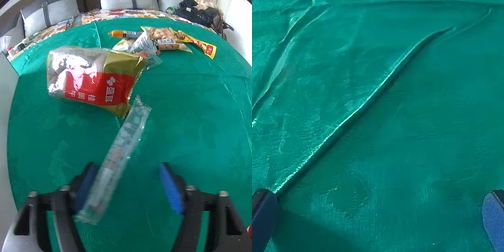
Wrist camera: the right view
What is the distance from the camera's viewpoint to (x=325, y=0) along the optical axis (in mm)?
224

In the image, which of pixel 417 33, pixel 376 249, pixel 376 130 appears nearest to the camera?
pixel 376 249

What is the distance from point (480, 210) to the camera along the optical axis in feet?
0.371

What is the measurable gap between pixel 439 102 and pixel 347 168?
0.196 ft

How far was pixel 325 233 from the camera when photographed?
109 mm

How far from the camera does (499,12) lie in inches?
8.36

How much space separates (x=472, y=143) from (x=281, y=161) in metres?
0.091

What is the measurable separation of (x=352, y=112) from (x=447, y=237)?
0.077 meters

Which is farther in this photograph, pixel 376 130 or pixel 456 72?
pixel 456 72

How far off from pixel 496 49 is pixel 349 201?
0.456ft

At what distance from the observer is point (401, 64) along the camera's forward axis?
0.549 ft

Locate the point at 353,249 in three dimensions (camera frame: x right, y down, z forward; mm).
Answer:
(-9, 48, 105)

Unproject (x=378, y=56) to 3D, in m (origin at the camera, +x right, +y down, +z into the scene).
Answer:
(0.001, -0.043, 0.175)

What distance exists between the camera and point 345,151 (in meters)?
0.133

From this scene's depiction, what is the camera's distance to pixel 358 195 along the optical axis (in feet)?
0.391

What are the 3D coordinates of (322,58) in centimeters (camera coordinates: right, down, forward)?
(-3.5, -4.2, 17.5)

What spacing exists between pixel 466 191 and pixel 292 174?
0.254ft

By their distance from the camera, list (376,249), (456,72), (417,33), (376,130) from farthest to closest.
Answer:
(417,33), (456,72), (376,130), (376,249)

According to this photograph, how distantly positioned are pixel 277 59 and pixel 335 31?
45mm

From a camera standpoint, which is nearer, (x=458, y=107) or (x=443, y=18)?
(x=458, y=107)

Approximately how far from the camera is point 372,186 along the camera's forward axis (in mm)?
122

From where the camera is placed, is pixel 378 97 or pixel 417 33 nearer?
pixel 378 97

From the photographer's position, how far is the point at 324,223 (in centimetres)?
11.2
